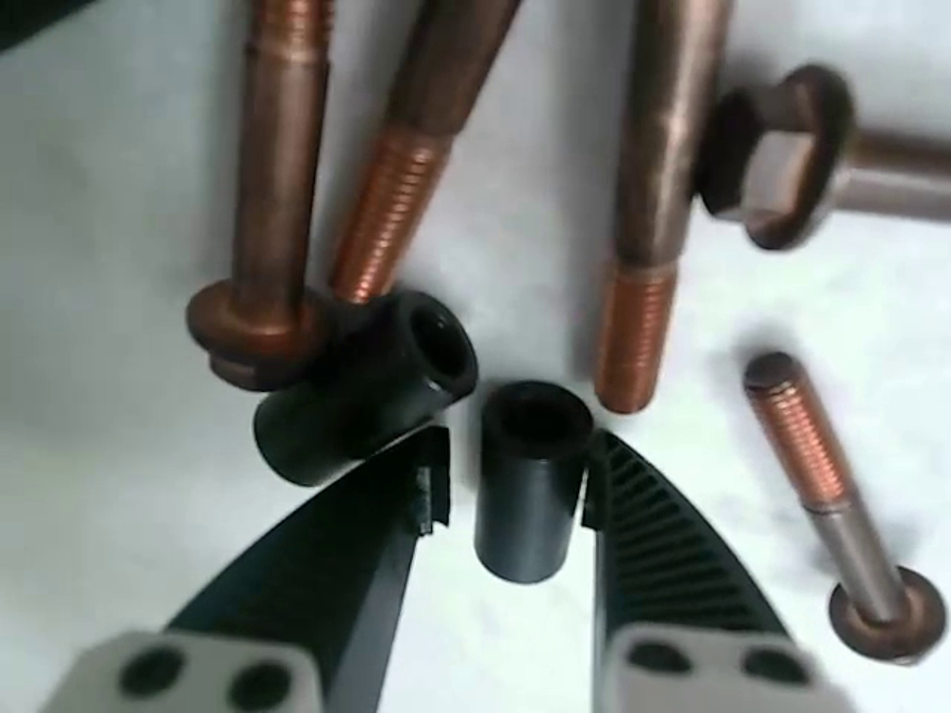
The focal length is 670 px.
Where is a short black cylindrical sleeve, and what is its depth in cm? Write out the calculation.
Position in the image: (534, 476)
Edges: (482, 479), (580, 485)
Size in pixels = sqrt((580 - 482)^2 + (485 - 479)^2) = 98 px
Physical size ≈ 1.7 cm
Depth = focal length * physical size / size in pixels = 670 * 1.7 / 98 = 11.6 cm
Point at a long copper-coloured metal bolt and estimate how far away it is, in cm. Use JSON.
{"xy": [278, 165], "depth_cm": 8.0}
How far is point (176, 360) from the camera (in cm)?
11.3
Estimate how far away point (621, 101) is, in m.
0.082
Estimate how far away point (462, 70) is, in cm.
7.3
